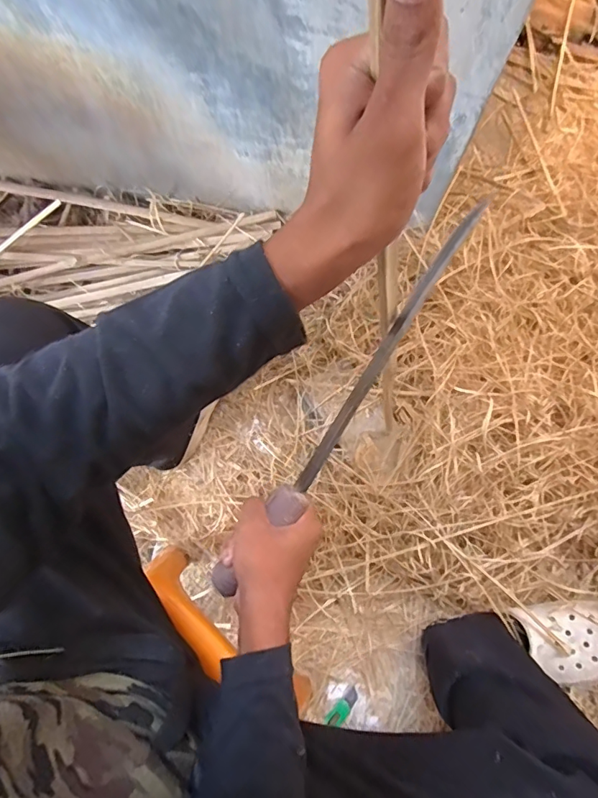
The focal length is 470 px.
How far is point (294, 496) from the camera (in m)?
0.40
